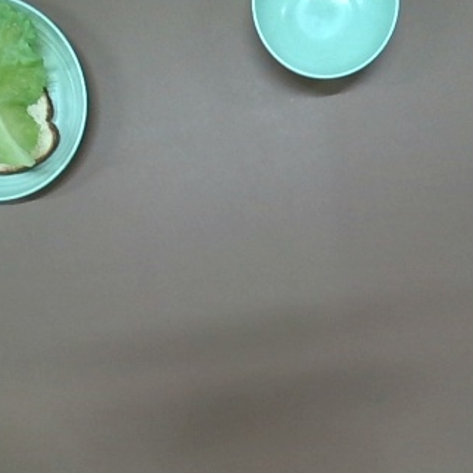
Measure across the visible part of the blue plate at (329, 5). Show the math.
Real span ≈ 13.4 cm
Endpoints: (252, 5), (398, 5)
Apparent span = 398 − 252 = 146 px
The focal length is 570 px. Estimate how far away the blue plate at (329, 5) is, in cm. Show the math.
Distance = focal length × real span ÷ apparent span = 570 × 13.4 ÷ 146 = 52.3 cm
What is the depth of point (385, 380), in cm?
63.1
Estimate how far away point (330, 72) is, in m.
0.546
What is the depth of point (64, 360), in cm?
62.8
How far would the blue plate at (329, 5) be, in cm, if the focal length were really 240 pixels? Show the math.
Distance = focal length × real span ÷ apparent span = 240 × 13.4 ÷ 146 = 22.0 cm
